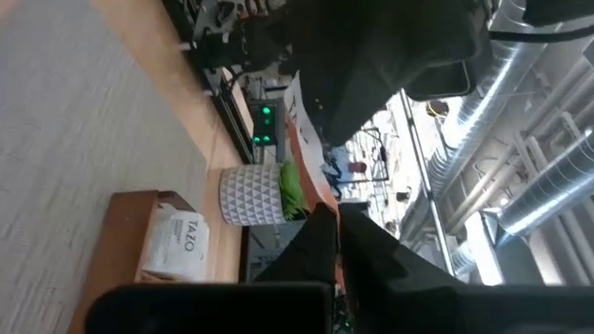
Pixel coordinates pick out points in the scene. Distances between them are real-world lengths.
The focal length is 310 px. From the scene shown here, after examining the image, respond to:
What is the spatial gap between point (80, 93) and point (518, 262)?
3.301 meters

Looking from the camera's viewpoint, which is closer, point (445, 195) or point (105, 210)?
point (105, 210)

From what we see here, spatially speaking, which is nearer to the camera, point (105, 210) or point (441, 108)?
point (105, 210)

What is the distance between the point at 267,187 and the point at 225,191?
0.087 meters

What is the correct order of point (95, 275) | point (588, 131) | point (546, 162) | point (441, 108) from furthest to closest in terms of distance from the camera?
point (441, 108), point (546, 162), point (588, 131), point (95, 275)

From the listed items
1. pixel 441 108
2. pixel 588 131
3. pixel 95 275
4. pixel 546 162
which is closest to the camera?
pixel 95 275

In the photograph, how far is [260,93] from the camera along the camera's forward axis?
3649 mm

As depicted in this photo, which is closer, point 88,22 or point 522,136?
point 88,22

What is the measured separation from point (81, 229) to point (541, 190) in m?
2.521

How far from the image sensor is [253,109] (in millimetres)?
3342

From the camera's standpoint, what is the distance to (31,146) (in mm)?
234

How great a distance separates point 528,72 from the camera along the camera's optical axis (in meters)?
2.621

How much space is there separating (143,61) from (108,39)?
0.213ft

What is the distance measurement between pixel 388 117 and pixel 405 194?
1.076 metres

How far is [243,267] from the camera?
72.6 cm

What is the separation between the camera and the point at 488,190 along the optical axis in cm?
329.5

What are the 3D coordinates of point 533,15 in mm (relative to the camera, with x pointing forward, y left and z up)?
(156, -121, 77)

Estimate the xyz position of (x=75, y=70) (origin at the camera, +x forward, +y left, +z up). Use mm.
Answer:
(282, 201, 88)

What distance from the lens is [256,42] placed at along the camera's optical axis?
526 millimetres

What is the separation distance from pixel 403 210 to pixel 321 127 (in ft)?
14.431

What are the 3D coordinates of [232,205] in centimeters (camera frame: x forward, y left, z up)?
(62.3, 12.8, -7.6)

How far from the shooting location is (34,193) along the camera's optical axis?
0.232 metres

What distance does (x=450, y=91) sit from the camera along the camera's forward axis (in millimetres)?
224
